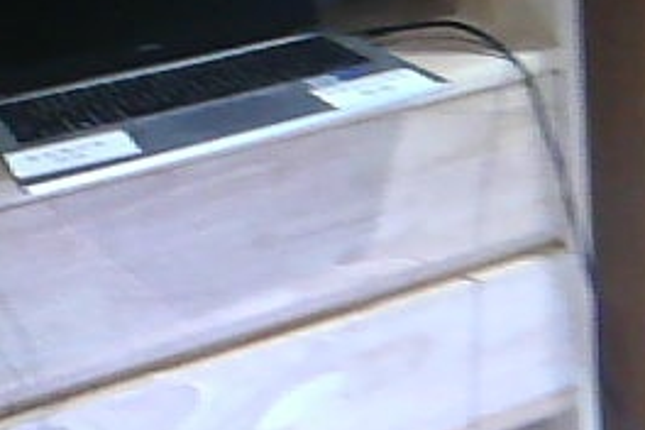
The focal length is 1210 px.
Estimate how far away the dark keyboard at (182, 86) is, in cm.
93.7
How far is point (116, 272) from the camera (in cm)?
87.3
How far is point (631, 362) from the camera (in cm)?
125.3
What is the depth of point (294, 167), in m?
0.906
